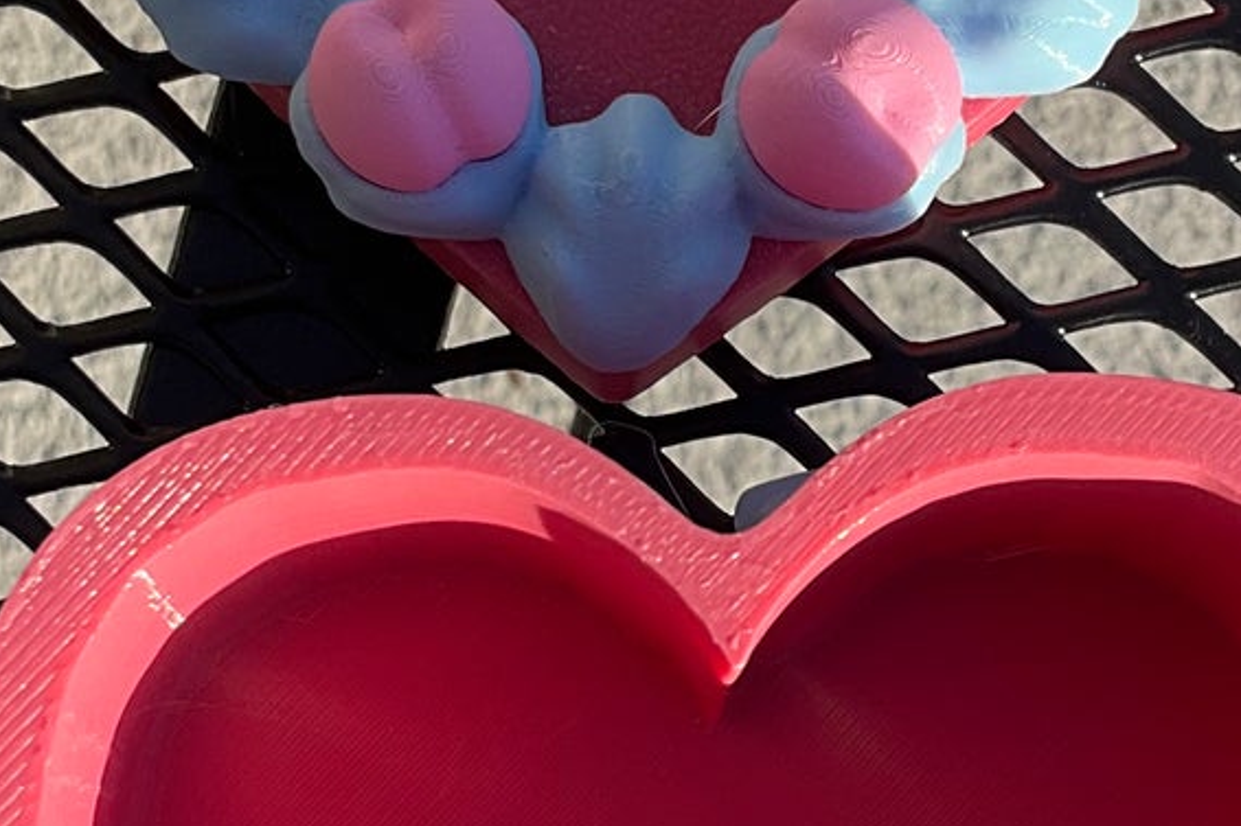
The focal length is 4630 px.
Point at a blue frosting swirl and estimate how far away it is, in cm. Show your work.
Pixel: (628, 233)
Edge pixels: (601, 371), (645, 88)
Size in pixels = √((645 - 601)² + (371 - 88)²) = 286 px
Actual size ≈ 2.0 cm
Distance = focal length · actual size / size in pixels = 4630 · 2.0 / 286 = 32.4 cm
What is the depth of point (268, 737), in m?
0.307
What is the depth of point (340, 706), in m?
0.308
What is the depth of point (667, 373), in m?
0.337
